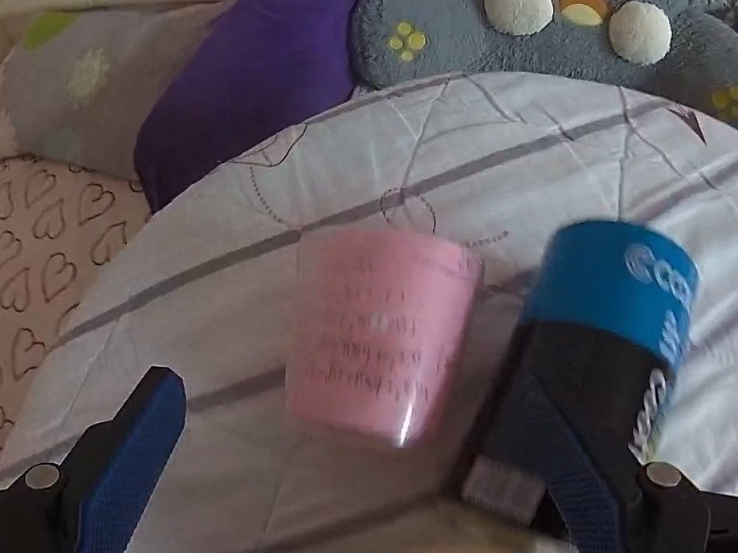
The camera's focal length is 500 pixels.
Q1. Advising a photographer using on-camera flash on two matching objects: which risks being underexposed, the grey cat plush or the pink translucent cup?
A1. the grey cat plush

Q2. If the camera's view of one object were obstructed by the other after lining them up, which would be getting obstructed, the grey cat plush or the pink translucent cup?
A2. the grey cat plush

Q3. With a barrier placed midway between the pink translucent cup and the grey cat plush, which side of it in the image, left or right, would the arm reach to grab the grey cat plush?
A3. right

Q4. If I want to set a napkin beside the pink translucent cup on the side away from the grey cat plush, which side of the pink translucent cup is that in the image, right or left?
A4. left

